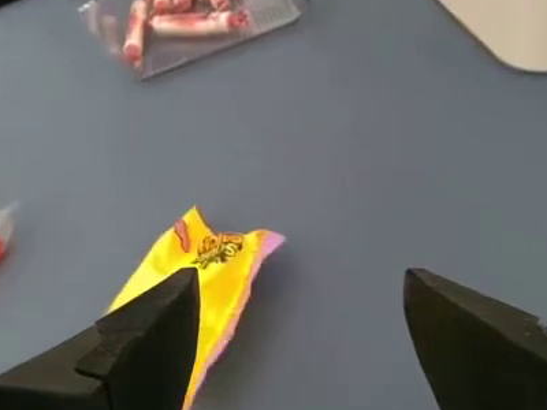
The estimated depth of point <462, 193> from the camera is nineteen centimetres.
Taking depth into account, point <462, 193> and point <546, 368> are fourteen centimetres apart.
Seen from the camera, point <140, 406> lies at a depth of seven centimetres.
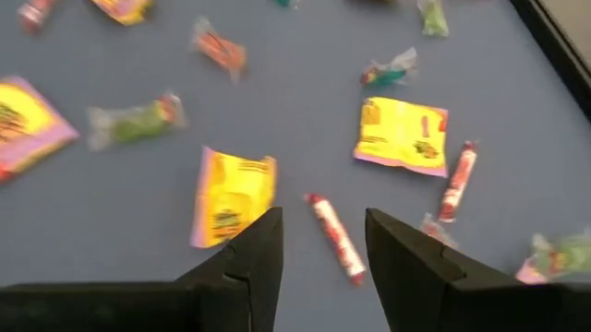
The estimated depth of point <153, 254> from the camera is twenty-two centimetres.
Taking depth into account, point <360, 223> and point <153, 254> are sixteen centimetres apart.
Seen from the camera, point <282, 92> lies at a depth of thirty centimetres.
